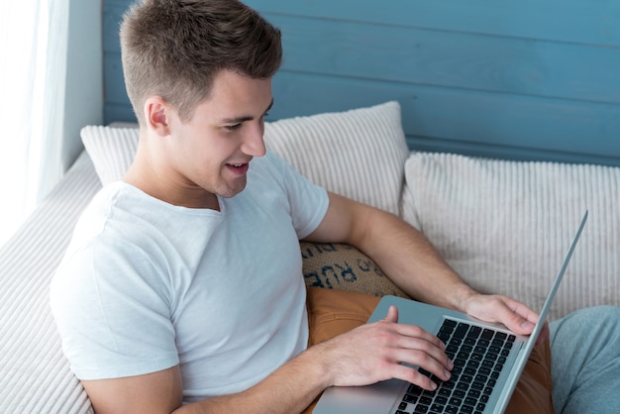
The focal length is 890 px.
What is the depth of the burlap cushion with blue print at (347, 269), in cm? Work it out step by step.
Endpoints: (305, 281), (408, 296)
Physical size: about 20.1 cm
Apparent size = sqrt((408 - 305)^2 + (296 - 281)^2) = 104 px
Depth = focal length * physical size / apparent size = 890 * 20.1 / 104 = 172.0 cm
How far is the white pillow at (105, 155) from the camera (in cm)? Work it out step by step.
Endpoints: (107, 125), (107, 185)
Physical size: about 12.2 cm
Apparent size = 185 - 125 = 60 px
Depth = focal length * physical size / apparent size = 890 * 12.2 / 60 = 181.0 cm
